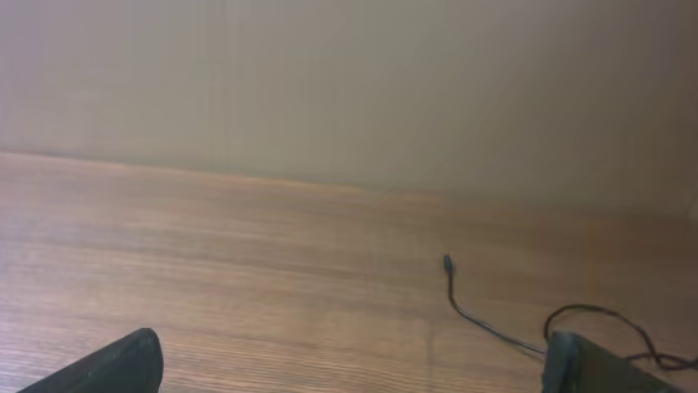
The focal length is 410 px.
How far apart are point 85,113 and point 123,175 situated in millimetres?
123

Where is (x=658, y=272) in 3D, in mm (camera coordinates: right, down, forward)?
(378, 92, 478)

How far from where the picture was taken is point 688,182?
0.60 meters

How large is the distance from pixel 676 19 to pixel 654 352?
435 millimetres

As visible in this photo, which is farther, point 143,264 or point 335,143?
point 335,143

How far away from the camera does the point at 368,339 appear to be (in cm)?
34.6

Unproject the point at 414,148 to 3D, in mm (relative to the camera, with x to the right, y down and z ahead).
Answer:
(101, -73, 619)

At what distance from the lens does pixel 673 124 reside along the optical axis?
0.57 metres

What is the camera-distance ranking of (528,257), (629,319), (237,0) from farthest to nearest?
(237,0) > (528,257) > (629,319)

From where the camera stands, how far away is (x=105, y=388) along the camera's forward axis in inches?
2.91

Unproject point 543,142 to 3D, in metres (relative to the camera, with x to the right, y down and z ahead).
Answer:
(0.292, -0.082, 0.599)

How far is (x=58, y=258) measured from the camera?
1.369 ft

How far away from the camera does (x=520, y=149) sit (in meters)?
0.61

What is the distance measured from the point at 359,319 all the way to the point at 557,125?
428 mm

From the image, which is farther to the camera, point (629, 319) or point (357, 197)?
point (357, 197)

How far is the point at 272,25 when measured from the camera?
56.3 cm

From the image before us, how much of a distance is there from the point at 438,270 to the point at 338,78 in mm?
309

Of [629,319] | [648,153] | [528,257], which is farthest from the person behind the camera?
[648,153]

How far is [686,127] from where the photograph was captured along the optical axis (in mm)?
571

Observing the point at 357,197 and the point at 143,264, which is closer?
the point at 143,264

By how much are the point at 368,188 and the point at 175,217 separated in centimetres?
27.9

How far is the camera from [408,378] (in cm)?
31.2

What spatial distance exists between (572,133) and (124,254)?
2.001 feet
